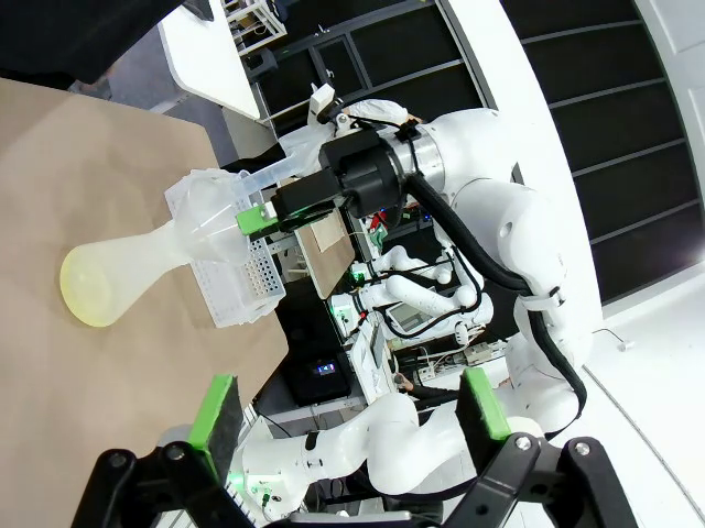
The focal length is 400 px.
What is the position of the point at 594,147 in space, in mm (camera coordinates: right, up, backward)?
(2775, 1417, -3797)

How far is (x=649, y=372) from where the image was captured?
9.478ft

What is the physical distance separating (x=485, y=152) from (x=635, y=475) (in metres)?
2.89

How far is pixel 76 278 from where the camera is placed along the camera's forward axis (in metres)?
0.39

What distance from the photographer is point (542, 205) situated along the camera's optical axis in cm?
36.7

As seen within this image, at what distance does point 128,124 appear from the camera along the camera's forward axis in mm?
587

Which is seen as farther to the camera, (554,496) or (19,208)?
(19,208)

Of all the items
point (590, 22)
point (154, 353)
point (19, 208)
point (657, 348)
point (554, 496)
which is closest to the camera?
point (554, 496)

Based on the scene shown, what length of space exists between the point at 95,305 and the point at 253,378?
406 mm

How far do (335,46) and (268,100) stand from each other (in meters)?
1.07

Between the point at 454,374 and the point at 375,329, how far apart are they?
2.33 m

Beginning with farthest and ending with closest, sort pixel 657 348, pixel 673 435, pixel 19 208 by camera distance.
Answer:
pixel 657 348 > pixel 673 435 > pixel 19 208

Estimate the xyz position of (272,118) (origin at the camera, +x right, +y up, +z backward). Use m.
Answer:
(-0.951, 1.874, -4.540)

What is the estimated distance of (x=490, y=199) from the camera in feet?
1.30

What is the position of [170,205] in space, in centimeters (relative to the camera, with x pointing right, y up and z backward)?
(-32.4, 12.0, -65.7)

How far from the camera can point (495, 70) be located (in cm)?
375.4

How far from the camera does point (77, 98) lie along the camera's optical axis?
0.47 meters

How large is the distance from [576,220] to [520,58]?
1912 mm

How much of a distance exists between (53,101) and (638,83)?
5.35 metres

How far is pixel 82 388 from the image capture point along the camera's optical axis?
0.36 metres

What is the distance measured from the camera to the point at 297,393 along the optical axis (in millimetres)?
2871

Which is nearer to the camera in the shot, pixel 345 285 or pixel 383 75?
pixel 345 285

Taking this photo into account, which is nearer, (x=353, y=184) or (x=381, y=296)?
(x=353, y=184)
